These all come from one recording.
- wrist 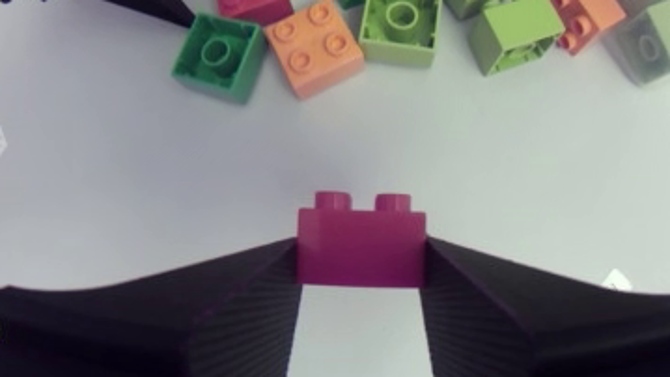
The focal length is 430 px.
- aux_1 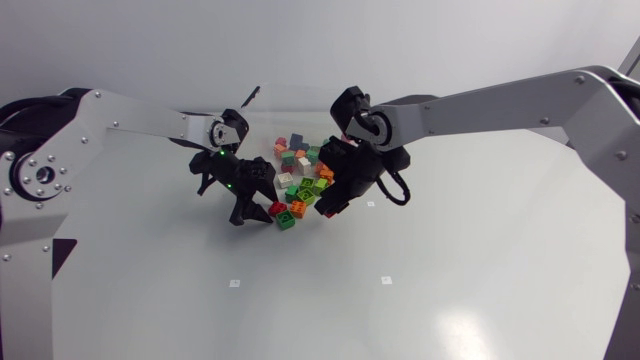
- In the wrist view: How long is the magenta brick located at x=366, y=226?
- 3.0 centimetres
